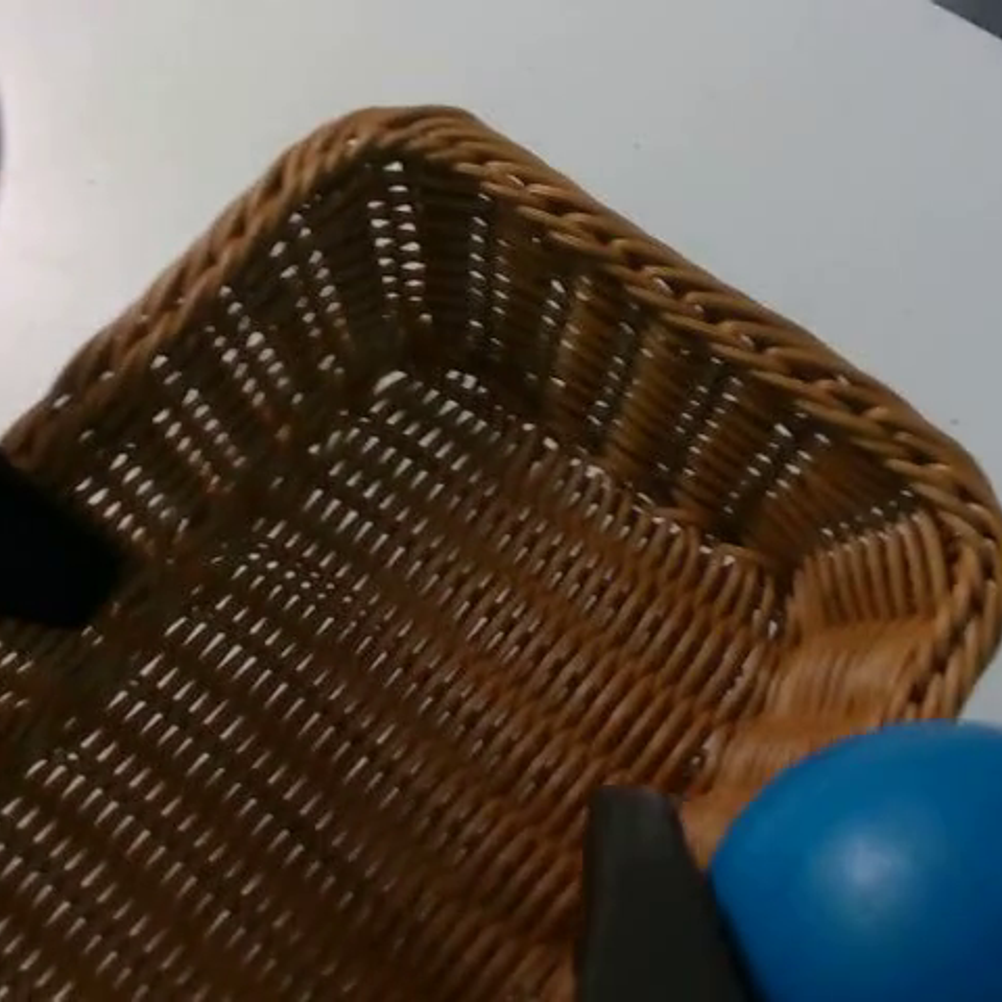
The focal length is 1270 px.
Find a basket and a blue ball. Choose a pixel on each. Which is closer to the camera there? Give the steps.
Basket: at (502, 520), depth ≈ 41.3 cm
Blue ball: at (904, 867), depth ≈ 9.4 cm
Comparison: 9.4 < 41.3
Closer: blue ball
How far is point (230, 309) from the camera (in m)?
0.345
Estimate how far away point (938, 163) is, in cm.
50.4
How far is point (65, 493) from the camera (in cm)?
31.9
